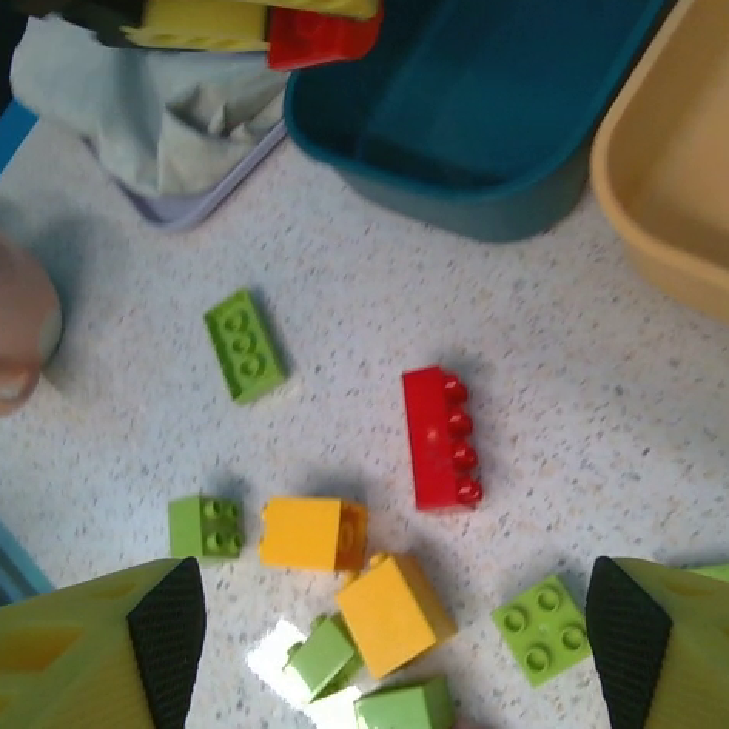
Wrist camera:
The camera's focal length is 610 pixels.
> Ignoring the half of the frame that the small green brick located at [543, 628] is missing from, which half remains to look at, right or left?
right
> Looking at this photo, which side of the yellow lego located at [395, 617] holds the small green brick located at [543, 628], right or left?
right
